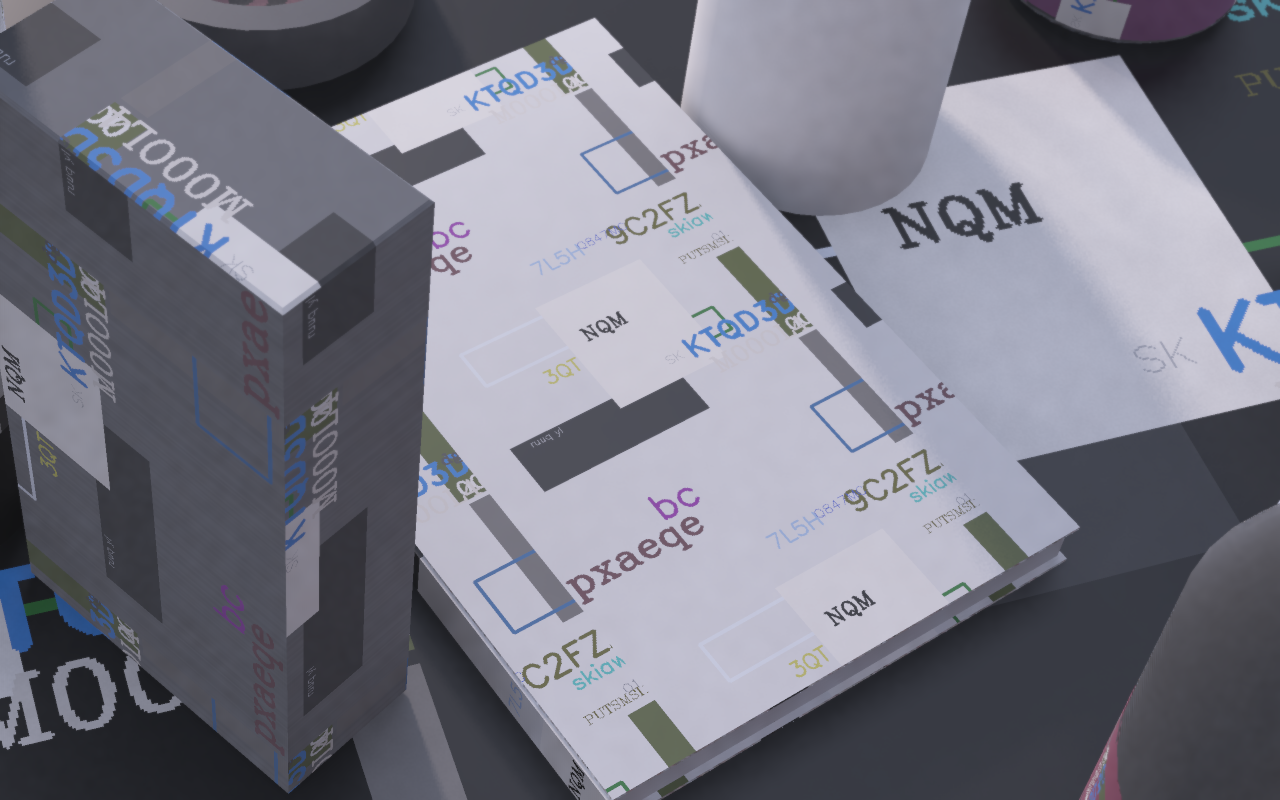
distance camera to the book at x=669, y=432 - 637 millimetres.
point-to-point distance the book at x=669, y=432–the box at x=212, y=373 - 185 millimetres.
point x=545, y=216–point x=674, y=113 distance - 57 millimetres.
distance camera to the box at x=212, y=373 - 476 millimetres.
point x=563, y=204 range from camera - 683 millimetres.
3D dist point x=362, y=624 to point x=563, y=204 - 171 millimetres.
